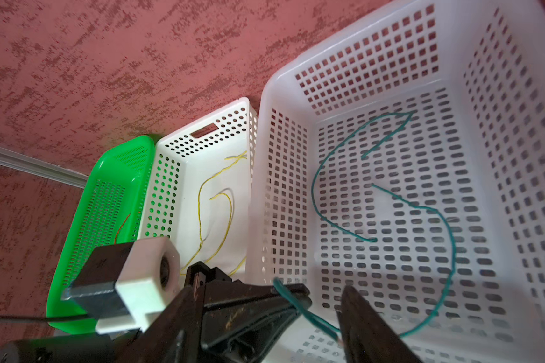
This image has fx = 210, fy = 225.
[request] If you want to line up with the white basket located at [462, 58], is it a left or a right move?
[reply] Right, that's it.
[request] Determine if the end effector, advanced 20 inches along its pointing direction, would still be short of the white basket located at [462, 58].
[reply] no
